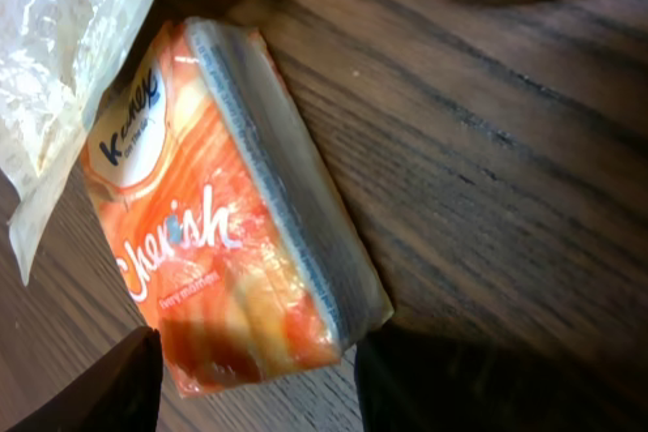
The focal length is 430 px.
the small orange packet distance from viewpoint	0.083 m.
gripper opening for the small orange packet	0.054 m.
